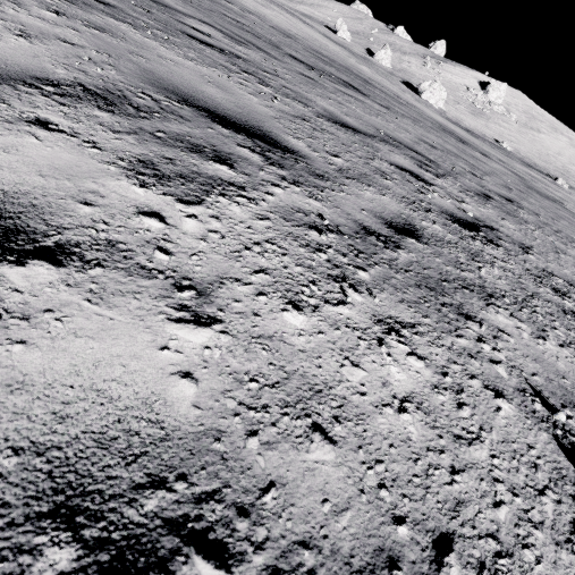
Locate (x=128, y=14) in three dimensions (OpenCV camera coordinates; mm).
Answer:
(-1756, -3049, 3968)

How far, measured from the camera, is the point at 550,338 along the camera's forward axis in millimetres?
2145

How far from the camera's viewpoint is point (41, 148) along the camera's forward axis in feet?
4.84

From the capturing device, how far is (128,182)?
1.53 m

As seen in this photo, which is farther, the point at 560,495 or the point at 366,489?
the point at 560,495

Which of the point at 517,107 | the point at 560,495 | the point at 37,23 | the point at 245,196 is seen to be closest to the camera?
the point at 560,495

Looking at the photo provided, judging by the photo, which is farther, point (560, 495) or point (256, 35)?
point (256, 35)

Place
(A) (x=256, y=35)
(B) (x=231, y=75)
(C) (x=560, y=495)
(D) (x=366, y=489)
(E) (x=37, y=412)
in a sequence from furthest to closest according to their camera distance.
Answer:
(A) (x=256, y=35) → (B) (x=231, y=75) → (C) (x=560, y=495) → (D) (x=366, y=489) → (E) (x=37, y=412)

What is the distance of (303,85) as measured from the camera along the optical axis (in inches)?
223

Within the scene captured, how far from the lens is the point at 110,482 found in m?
0.78

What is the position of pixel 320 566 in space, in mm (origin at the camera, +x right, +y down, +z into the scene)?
(72, 585, 802)

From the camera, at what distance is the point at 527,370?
171 cm

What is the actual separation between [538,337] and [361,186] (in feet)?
5.24

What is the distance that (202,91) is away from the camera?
2862mm

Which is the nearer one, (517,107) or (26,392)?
(26,392)

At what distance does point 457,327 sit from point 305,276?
0.81m

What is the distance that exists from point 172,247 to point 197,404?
0.61 m

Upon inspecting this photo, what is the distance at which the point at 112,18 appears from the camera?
11.2 feet

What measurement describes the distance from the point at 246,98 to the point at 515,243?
3179 mm

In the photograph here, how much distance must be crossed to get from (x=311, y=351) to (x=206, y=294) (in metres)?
0.40

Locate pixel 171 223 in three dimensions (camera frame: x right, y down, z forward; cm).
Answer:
(-45, -25, 144)

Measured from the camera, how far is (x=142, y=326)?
3.50 ft

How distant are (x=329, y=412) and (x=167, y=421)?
452 millimetres
